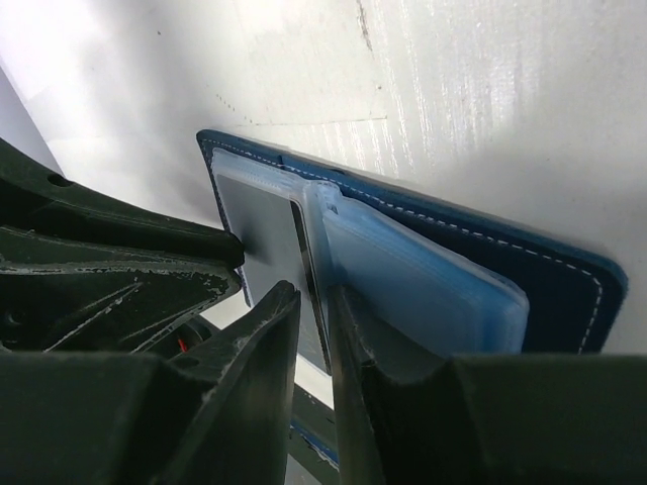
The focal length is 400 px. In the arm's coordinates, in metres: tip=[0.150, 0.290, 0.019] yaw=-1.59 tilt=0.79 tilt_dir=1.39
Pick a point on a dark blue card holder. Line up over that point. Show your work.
Dark blue card holder: pixel (573, 287)
Going straight down, the gripper lands at: (314, 289)
Offset right in the image ≈ 0.069 m
Offset up in the image ≈ 0.054 m
Image right, in the arm's axes = (cos(yaw), sin(yaw)) = (cos(-1.59), sin(-1.59)) = (-0.019, -1.000)
Image up, in the arm's axes = (-sin(yaw), cos(yaw)) = (1.000, -0.019)
Move = offset right * image right + offset up * image up = 0.069 * (-0.019, -1.000) + 0.054 * (1.000, -0.019) = (0.053, -0.070) m
Goal = tip + move = (0.150, 0.290) + (0.053, -0.070) = (0.203, 0.220) m
Distance to move = sqrt(0.053^2 + (-0.070)^2) = 0.088 m
Lined up before the move (within 0.02 m)? 0.088 >= 0.02, so no
